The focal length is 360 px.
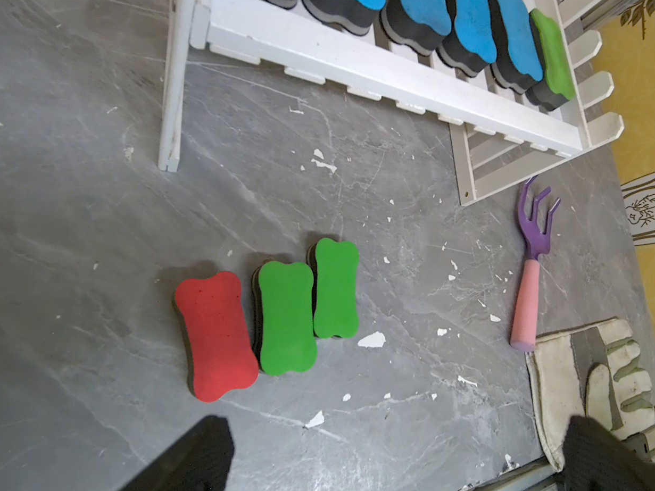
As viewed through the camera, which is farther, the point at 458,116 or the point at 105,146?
the point at 105,146

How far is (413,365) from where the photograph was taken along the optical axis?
12.29 inches

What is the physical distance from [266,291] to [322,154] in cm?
13.0

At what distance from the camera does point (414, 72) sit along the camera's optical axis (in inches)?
7.37

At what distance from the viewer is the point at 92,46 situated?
26.9 centimetres

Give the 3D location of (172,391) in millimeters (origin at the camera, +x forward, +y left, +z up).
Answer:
(243, 92, -83)

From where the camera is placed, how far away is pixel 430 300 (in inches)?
13.18

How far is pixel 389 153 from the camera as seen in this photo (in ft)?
1.163

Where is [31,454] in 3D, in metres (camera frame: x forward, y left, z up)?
(0.215, 0.147, -0.099)

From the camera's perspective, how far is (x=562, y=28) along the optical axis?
0.274 meters

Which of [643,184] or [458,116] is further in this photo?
[643,184]

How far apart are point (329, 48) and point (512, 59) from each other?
0.461 ft

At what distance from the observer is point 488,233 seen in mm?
391

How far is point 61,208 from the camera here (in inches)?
9.55

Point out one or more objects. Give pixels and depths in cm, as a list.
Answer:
- tabletop (44, 201): 24.1 cm

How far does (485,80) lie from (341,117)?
144 mm

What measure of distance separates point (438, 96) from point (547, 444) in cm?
36.7
